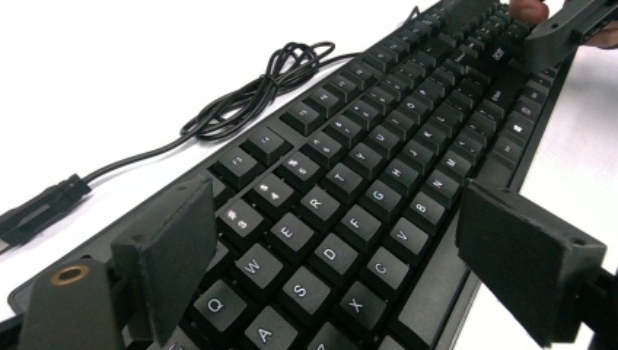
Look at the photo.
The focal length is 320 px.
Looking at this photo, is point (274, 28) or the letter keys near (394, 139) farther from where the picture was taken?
Between point (274, 28) and the letter keys near (394, 139), the greater distance from the camera belongs to point (274, 28).
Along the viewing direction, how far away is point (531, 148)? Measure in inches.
Point (531, 148) is at a depth of 7.6 in.
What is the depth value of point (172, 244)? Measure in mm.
Measured from the camera, point (172, 244) is 71 mm away.
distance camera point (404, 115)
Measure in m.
The z-distance from the camera to point (404, 115) is 0.184 m.
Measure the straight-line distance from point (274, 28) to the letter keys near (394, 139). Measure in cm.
The letter keys near (394, 139) lies at a distance from point (274, 28) of about 15.9 cm.
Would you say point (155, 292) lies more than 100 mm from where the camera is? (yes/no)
no
